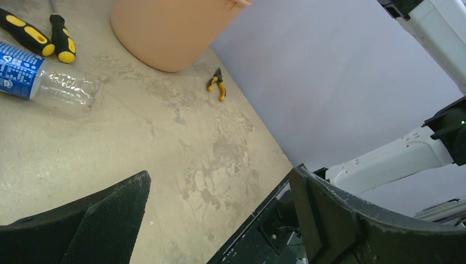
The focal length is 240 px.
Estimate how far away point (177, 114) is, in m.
0.51
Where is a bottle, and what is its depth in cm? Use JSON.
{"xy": [45, 82], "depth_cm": 28.3}
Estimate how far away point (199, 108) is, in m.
0.58
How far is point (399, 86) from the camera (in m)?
0.63
